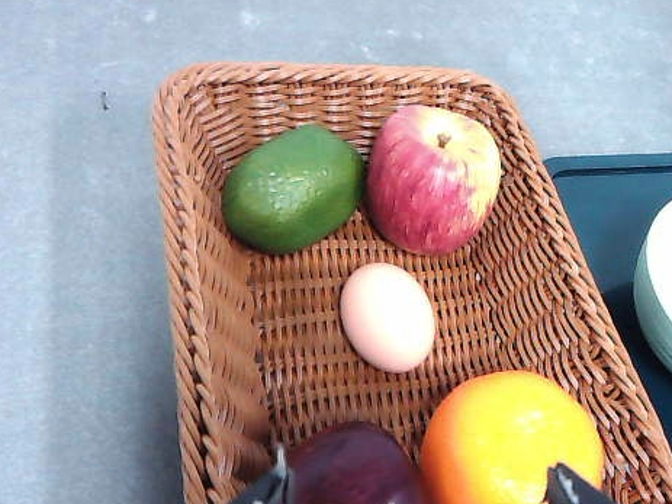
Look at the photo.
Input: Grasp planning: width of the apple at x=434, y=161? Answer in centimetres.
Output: 6.8 cm or so.
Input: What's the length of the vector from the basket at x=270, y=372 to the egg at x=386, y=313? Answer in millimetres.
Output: It's about 66 mm.
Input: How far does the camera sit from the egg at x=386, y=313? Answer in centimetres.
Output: Approximately 31.2 cm.
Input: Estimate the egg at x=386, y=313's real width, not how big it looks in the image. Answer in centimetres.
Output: Roughly 4.4 cm.
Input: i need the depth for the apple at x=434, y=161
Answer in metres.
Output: Its depth is about 0.325 m.
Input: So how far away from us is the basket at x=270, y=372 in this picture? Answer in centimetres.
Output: Around 32.3 cm.
